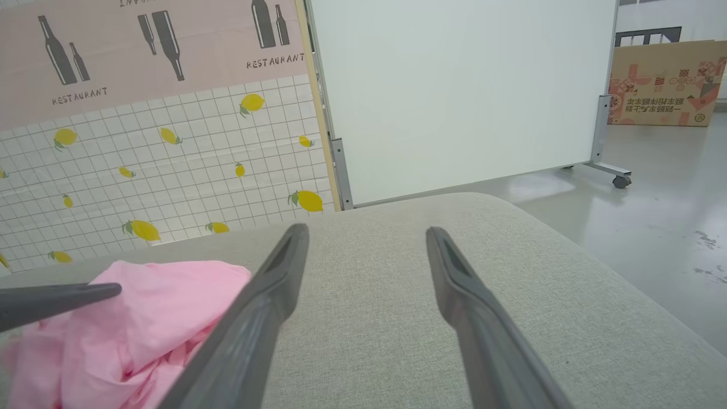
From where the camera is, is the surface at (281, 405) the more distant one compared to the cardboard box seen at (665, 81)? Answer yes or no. No.
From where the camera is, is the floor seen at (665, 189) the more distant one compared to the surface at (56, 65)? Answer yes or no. Yes.
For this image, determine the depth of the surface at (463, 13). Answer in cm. ~100.2cm.
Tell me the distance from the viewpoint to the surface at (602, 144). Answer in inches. ~48.7in.
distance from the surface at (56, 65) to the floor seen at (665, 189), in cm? ~204.2cm.
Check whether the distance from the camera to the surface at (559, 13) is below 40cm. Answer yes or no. No.
